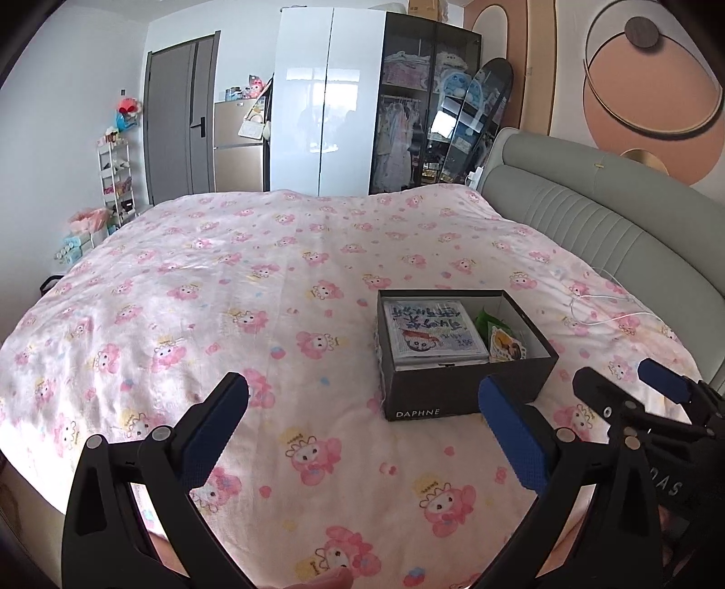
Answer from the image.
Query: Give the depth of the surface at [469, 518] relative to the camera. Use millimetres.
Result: Approximately 257 mm
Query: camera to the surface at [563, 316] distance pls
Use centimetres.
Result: Approximately 57.6 cm
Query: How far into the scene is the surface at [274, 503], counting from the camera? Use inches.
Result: Approximately 10.5 in
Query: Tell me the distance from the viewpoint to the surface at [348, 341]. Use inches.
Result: Approximately 22.1 in
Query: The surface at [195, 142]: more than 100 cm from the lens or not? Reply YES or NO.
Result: YES
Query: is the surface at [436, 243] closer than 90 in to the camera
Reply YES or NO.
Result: YES
